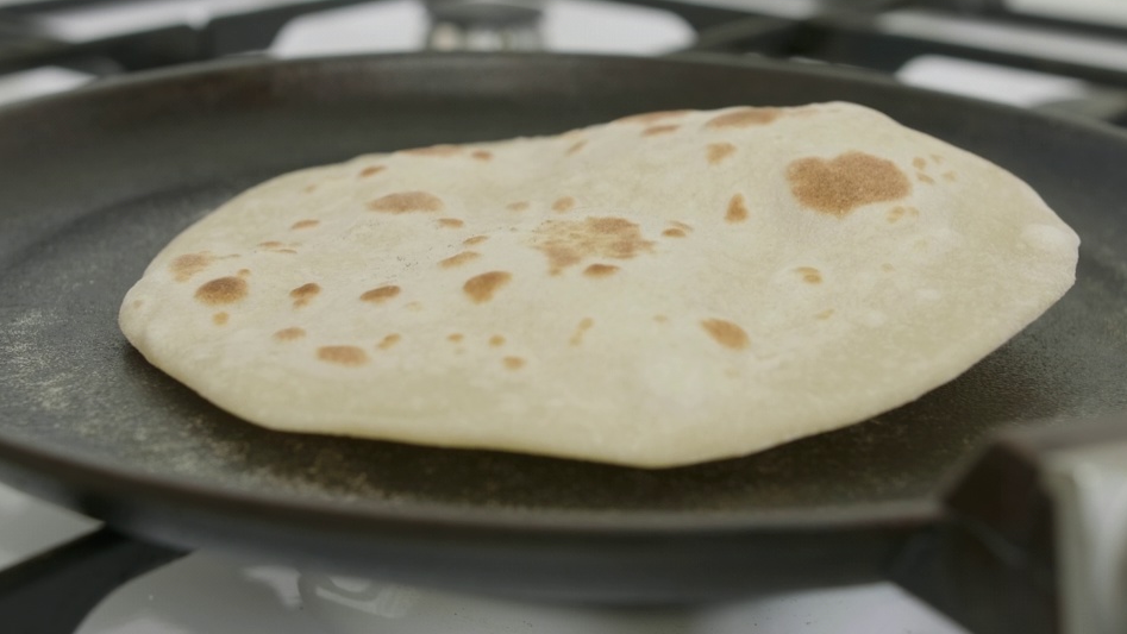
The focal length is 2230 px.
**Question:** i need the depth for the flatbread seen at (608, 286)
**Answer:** Measured from the camera, the flatbread seen at (608, 286) is 39.5 centimeters away.

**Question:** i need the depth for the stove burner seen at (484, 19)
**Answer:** Measured from the camera, the stove burner seen at (484, 19) is 68.2 centimeters away.

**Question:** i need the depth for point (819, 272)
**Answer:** Measured from the camera, point (819, 272) is 41.0 centimeters away.

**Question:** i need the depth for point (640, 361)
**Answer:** Measured from the camera, point (640, 361) is 37.4 centimeters away.

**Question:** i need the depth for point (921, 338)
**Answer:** Measured from the camera, point (921, 338) is 38.8 centimeters away.

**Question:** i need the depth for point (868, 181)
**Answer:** Measured from the camera, point (868, 181) is 43.1 centimeters away.

